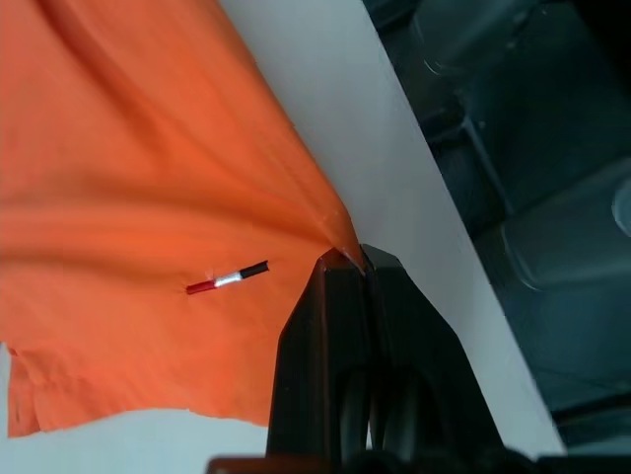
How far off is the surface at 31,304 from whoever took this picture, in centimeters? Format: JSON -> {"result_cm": 18.1}
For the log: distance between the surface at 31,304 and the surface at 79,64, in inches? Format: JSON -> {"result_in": 4.4}
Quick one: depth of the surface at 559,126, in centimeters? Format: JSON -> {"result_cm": 79.2}
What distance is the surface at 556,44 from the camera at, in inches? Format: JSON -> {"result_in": 31.5}
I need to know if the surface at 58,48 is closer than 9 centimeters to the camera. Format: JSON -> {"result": false}
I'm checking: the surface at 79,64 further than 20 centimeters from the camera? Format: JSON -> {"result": false}
